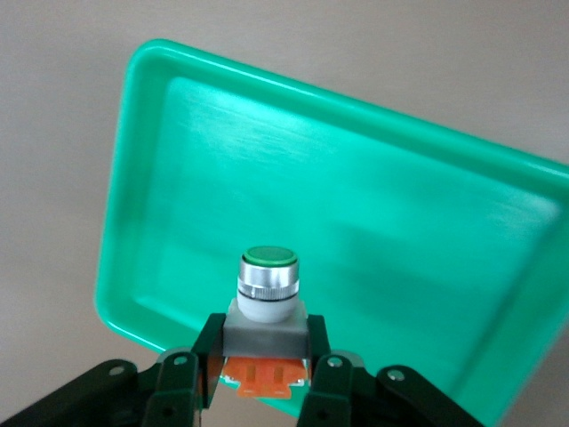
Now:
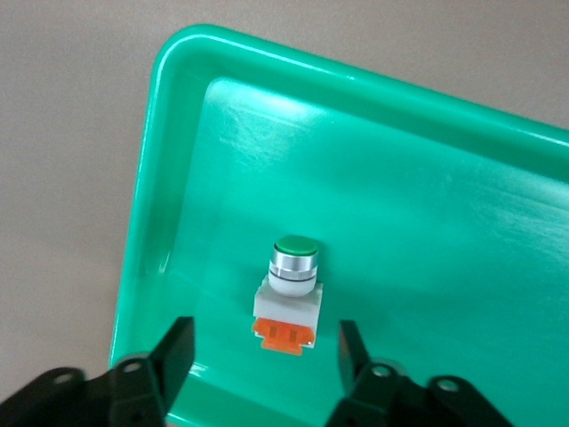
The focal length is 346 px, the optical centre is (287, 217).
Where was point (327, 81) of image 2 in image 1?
[245, 80]
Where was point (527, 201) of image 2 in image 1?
[402, 172]
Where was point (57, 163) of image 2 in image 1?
[61, 142]
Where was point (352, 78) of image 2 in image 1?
[259, 78]
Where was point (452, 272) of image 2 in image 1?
[351, 228]
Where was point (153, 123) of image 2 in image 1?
[126, 110]
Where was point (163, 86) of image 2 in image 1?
[133, 83]
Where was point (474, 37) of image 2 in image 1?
[354, 49]
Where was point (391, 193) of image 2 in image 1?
[302, 165]
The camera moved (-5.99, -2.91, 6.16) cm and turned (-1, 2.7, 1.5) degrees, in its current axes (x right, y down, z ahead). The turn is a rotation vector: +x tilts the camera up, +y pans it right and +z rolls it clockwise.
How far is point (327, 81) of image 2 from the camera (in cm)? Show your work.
In image 1: (245, 80)
Lens distortion: small
Without the rotation = (245, 80) rotated by (1, -2.7, -1.5) degrees = (224, 73)
Shift in x = 224 - 327 = -103 px
Pixels from centre = 224 - 287 = -63 px
Depth = (focal length * move right - pixels from centre * move ahead) / shift = (346 * (-5.99) - (-63) * 6.16) / (-103) = (-2072.54 - (-388.08)) / (-103) = -1684.46 / (-103) = 16.4 cm
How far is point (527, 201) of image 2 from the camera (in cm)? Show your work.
In image 1: (402, 172)
Lens distortion: small
Without the rotation = (402, 172) rotated by (1, -2.7, -1.5) degrees = (383, 164)
Shift in x = 383 - 527 = -144 px
Pixels from centre = 383 - 287 = 96 px
Depth = (focal length * move right - pixels from centre * move ahead) / shift = (346 * (-5.99) - 96 * 6.16) / (-144) = (-2072.54 - 591.36) / (-144) = -2663.9 / (-144) = 18.5 cm
